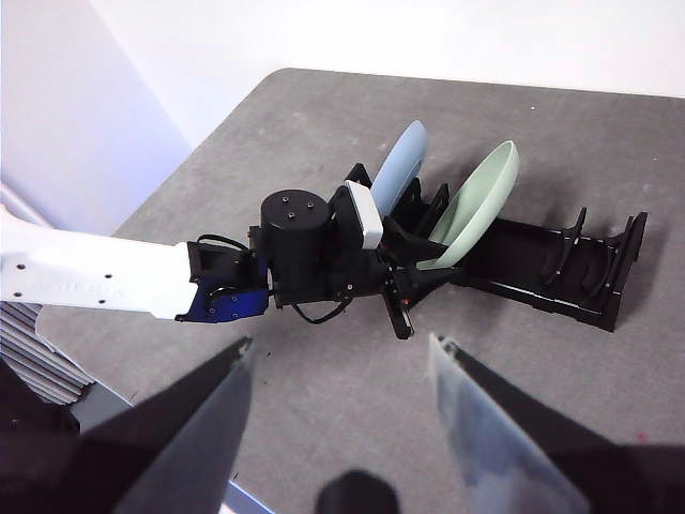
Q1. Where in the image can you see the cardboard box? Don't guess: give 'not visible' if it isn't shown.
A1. not visible

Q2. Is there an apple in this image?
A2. No.

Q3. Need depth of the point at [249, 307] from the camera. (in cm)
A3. 48.0

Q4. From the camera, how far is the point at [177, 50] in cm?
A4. 131.1

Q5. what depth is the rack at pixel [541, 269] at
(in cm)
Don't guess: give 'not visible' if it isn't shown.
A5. 61.9

